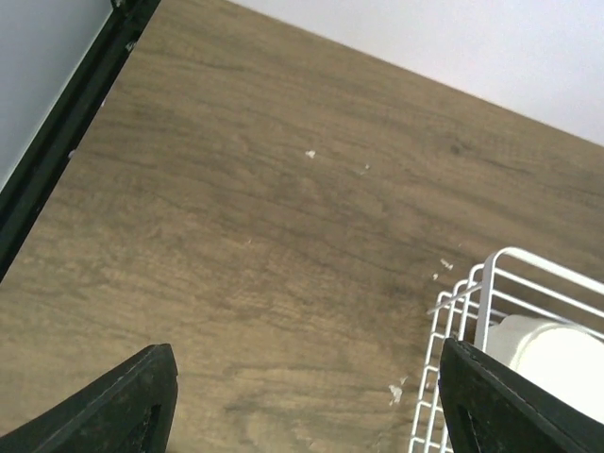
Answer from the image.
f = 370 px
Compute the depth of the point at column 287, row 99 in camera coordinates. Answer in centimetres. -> Approximately 40.9 centimetres.
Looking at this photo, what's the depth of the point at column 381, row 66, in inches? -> Approximately 17.9 inches.
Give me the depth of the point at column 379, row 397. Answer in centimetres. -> Approximately 33.0 centimetres.
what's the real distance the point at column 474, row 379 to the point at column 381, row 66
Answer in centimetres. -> Approximately 45.0 centimetres.
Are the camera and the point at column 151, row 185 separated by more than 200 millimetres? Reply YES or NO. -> YES.
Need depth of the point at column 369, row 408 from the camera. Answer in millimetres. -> Approximately 325 millimetres.
